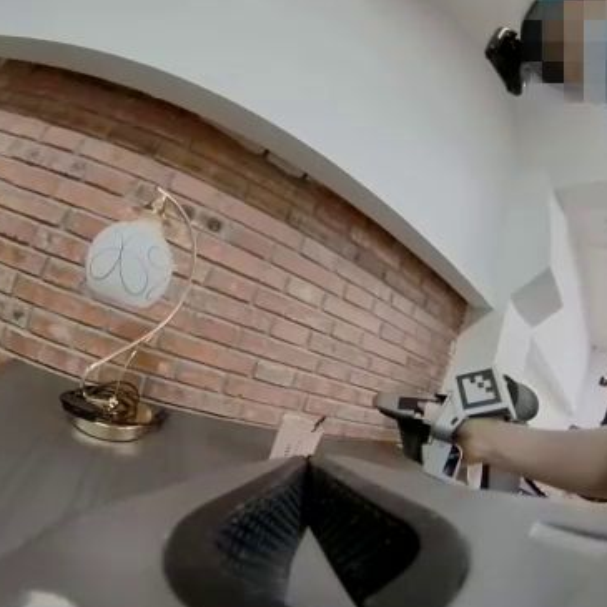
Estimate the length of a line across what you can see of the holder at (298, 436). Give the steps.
Real span ≈ 8.7 cm
Edges: (276, 433), (318, 444)
Span in the image = sqrt((318 - 276)^2 + (444 - 433)^2) = 43 px
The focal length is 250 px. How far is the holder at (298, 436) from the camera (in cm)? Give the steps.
Distance = focal length * real span / span in the image = 250 * 8.7 / 43 = 50.6 cm
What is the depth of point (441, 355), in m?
0.991
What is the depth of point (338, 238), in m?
0.700
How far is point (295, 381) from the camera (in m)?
0.697
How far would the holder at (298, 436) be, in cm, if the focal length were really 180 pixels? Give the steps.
Distance = focal length * real span / span in the image = 180 * 8.7 / 43 = 36.4 cm
